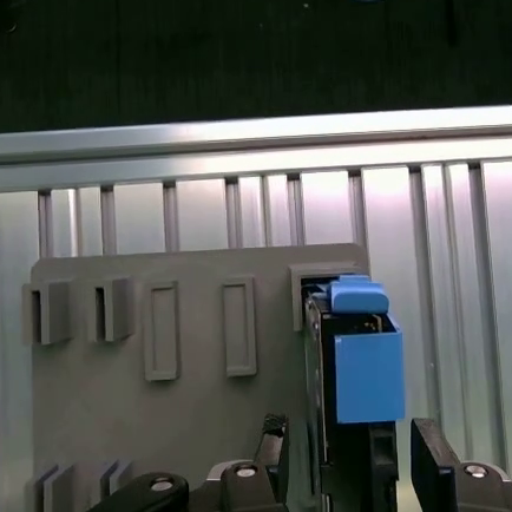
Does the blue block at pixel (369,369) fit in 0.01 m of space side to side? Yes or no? No.
